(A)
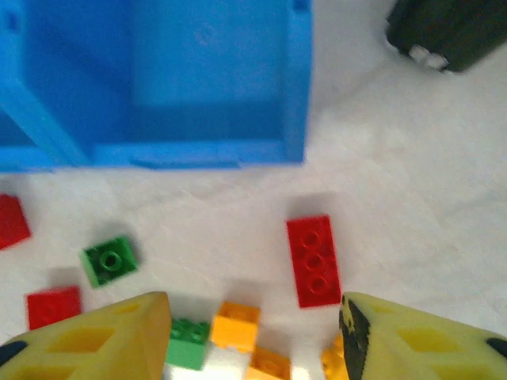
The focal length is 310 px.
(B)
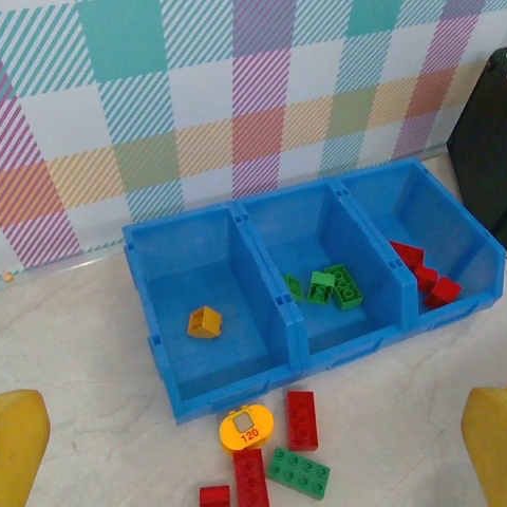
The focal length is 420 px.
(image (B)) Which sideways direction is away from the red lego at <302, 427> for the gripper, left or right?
left
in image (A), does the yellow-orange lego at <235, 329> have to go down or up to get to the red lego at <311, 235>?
up
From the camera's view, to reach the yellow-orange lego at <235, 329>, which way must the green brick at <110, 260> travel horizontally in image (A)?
right
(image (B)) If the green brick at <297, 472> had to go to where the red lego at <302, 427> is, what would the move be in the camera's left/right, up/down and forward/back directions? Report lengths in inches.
right 0.4 in, then up 1.5 in, then forward 1.1 in
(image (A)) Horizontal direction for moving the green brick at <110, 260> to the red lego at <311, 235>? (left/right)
right
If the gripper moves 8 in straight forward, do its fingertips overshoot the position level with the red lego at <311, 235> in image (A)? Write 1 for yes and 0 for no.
1
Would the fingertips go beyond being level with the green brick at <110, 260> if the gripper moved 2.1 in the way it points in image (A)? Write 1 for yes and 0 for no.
0
